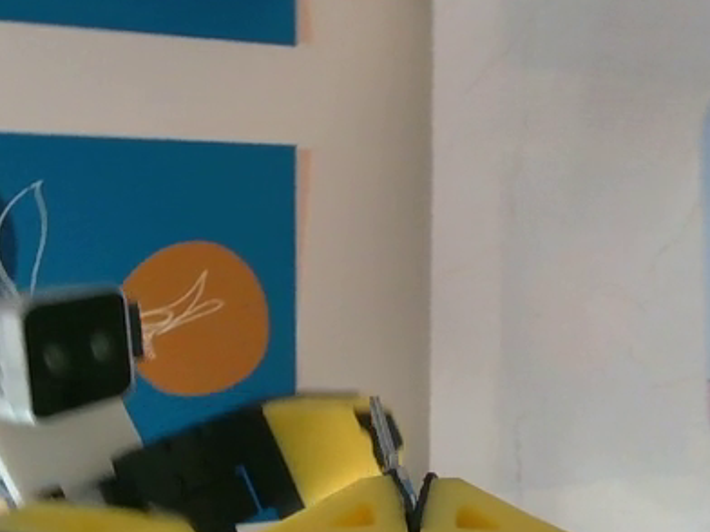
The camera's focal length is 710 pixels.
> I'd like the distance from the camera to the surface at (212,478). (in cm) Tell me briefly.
In this image, the depth of the surface at (212,478) is roughly 27.9 centimeters.
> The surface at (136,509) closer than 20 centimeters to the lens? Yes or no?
no
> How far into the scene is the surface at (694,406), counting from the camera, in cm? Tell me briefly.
The surface at (694,406) lies at roughly 36.2 centimeters from the camera.
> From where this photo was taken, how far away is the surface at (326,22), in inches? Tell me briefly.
In camera coordinates, the surface at (326,22) has a depth of 31.3 inches.
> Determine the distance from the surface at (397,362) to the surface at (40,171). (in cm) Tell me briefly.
The estimated distance from the surface at (40,171) to the surface at (397,362) is 42.7 centimeters.
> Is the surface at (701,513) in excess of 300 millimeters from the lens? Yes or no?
yes
